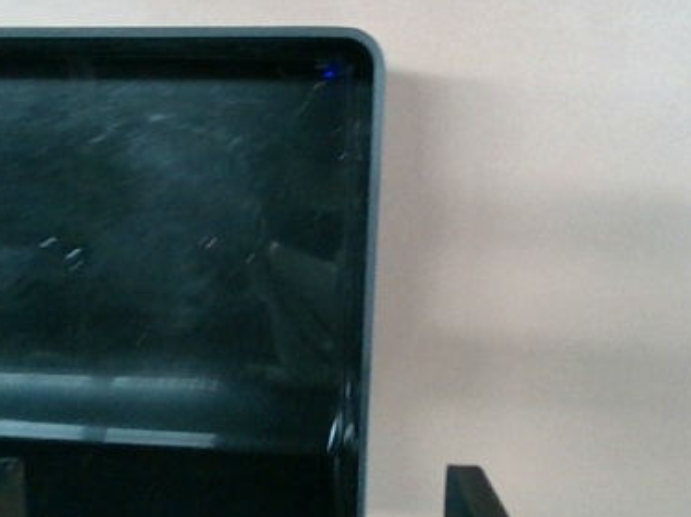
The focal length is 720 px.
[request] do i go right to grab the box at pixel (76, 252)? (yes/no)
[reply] No
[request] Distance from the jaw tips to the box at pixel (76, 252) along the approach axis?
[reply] 8.8 inches
